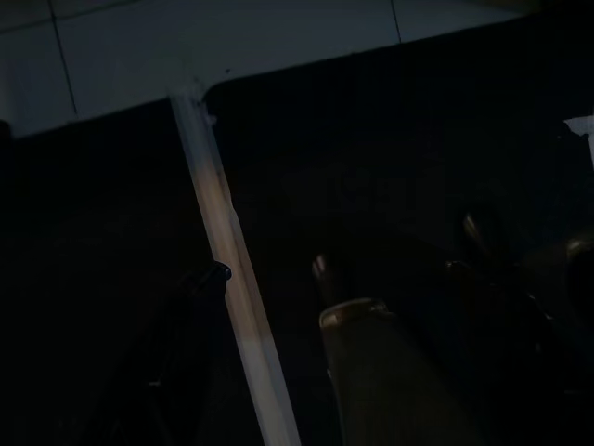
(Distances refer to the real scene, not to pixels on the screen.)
The straight-line distance between point (419, 268) and point (261, 296) is 28.1 centimetres.
The estimated depth of point (419, 268) from the camera is 65.7 centimetres.
Point (83, 314) sits 67.2 centimetres from the camera.
